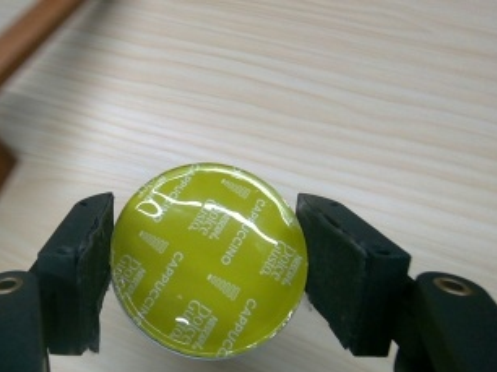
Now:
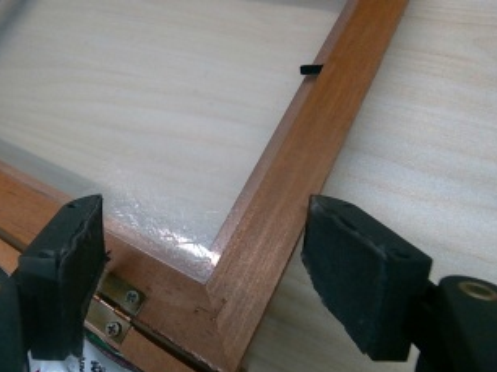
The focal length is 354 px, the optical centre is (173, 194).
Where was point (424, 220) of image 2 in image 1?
[141, 69]
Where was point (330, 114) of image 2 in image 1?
out of view
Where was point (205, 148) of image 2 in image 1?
hidden
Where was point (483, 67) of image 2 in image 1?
out of view
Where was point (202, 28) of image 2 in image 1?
out of view
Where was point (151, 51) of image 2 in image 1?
out of view
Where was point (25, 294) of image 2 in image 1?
on the gripper
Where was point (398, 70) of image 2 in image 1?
out of view
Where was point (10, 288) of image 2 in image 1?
on the gripper
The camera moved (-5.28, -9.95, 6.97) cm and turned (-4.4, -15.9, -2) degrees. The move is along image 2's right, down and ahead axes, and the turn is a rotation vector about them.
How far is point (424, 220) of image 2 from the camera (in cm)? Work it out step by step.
Same point in image 1: (141, 69)
Lens distortion: small
With the camera's turn undone = (141, 69) rotated by (4.4, 15.9, 2) degrees = (246, 36)
Disparity in y = 36 − 220 = -184 px
Pixels from centre = 36 − 194 = -158 px
Depth = (focal length × move down − pixels from centre × move ahead) / disparity = (354 × (-9.95) − (-158) × 6.97) / (-184) = (-3522.3 − (-1101.26)) / (-184) = -2421.04 / (-184) = 13.2 cm
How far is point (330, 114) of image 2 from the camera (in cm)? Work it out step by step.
Same point in image 1: out of view, so can't triangulate
Estimated depth ≈ 12.1 cm
